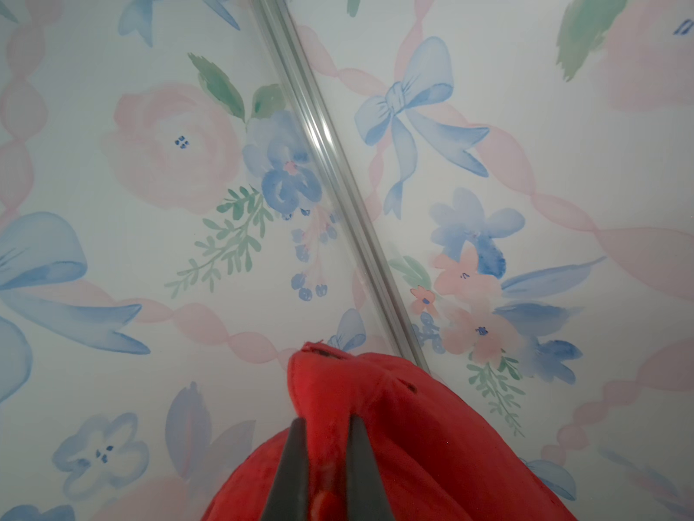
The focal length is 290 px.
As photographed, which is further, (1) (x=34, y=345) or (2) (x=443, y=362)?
(2) (x=443, y=362)

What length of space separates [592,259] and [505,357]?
0.565 ft

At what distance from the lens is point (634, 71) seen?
243 mm

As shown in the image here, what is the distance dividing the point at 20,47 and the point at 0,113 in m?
0.06

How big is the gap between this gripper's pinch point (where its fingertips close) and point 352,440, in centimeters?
1.7

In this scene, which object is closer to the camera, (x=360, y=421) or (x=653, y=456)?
(x=360, y=421)

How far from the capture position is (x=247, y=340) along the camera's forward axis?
0.35 metres

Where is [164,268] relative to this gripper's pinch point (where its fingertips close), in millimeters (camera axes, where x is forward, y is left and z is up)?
(207, 190, 45)

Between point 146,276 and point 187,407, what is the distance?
0.14 m

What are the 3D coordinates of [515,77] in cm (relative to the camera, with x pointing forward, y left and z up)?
(28.9, -15.6, 15.9)

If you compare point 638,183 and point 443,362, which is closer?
point 638,183

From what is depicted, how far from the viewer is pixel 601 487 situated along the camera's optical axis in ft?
1.33

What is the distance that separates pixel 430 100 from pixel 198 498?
0.49 metres

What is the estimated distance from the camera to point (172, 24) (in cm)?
33.2

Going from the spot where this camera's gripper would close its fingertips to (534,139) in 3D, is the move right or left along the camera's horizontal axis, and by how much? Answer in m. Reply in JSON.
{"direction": "right", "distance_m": 0.188}

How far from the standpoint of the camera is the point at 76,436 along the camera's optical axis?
238mm

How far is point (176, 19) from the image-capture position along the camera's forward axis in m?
0.34

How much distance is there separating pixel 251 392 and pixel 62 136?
1.036 ft

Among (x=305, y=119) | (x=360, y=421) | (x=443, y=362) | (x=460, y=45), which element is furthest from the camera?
(x=443, y=362)

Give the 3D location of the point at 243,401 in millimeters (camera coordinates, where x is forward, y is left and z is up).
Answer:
(344, 128, -162)

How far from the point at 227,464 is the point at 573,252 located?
0.43 m

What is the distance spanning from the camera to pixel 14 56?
0.771ft

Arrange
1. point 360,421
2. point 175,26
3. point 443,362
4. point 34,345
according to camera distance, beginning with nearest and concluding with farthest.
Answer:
1. point 360,421
2. point 34,345
3. point 175,26
4. point 443,362

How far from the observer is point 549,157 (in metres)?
0.30

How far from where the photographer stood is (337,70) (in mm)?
404

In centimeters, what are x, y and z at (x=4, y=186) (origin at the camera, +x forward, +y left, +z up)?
(22.3, 28.9, 5.8)

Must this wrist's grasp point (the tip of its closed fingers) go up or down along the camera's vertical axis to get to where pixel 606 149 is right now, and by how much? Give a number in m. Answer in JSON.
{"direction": "up", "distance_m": 0.141}
